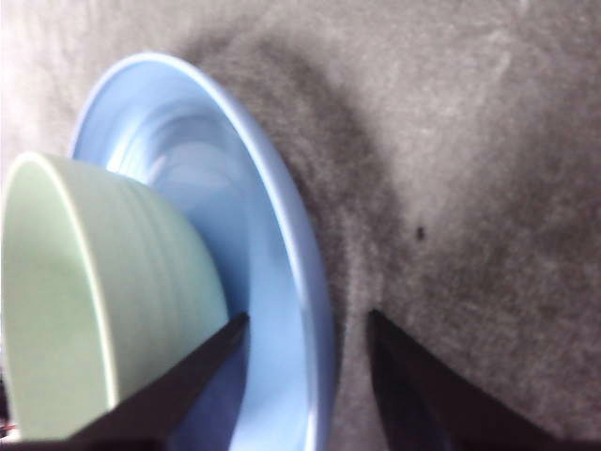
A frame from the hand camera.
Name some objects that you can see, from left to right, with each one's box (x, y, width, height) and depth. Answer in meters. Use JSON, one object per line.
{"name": "light green cup", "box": [1, 153, 226, 286], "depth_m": 0.111}
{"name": "blue plastic bowl", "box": [72, 54, 263, 397], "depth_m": 0.188}

